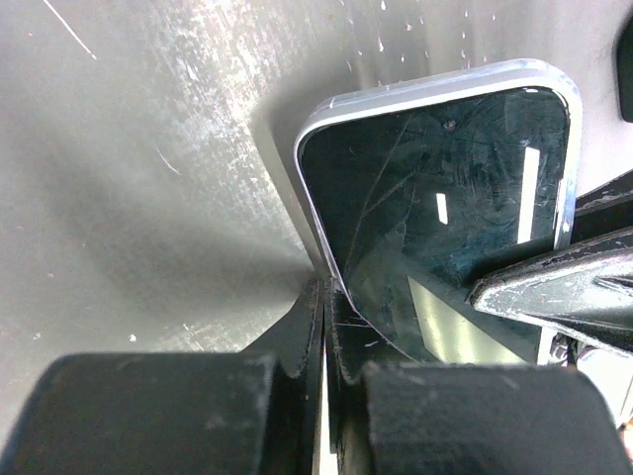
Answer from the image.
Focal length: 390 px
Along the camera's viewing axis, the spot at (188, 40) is 0.09 m out.
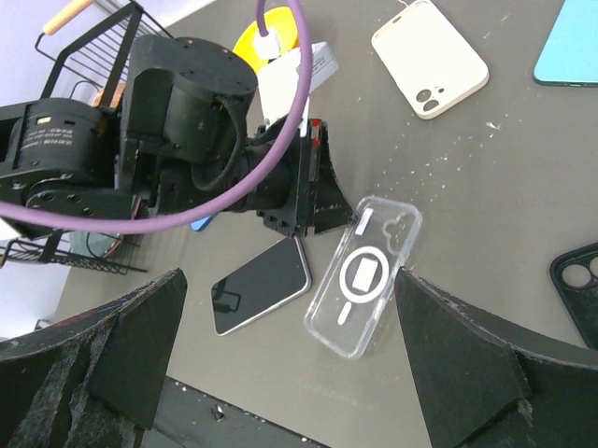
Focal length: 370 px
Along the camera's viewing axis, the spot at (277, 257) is 0.43 m out.
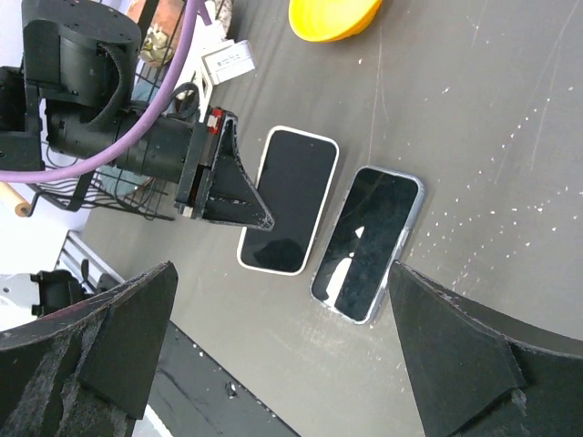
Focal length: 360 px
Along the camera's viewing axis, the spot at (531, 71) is 0.30 m out.
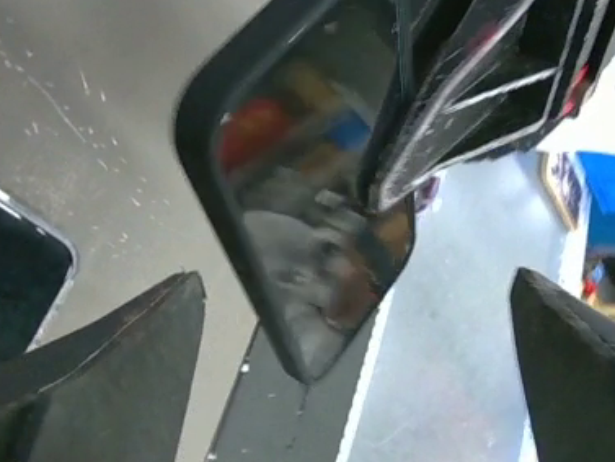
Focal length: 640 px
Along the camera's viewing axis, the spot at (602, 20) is 0.20 m out.
